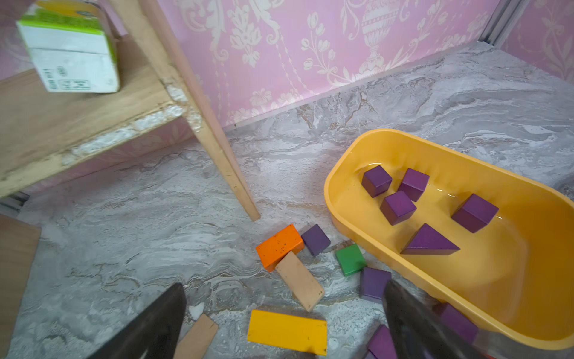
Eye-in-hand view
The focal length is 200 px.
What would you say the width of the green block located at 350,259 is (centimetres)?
About 3.2 centimetres.

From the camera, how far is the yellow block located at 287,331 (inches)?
About 9.0 inches.

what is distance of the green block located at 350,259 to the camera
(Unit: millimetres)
About 258 millimetres.

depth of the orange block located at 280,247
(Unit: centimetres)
About 26.6 centimetres.

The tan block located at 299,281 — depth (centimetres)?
About 24.0 centimetres.

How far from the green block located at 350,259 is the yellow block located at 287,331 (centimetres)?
About 10.8 centimetres.

